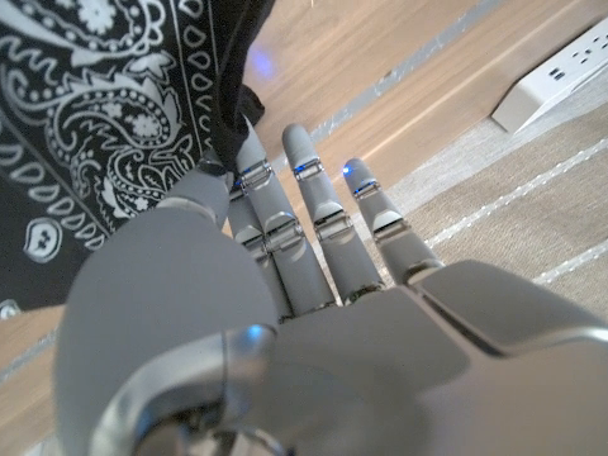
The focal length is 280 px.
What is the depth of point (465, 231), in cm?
41.4
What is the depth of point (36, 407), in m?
0.356
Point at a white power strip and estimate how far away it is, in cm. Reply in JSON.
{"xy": [570, 63], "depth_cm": 37.1}
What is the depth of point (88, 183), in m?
0.140
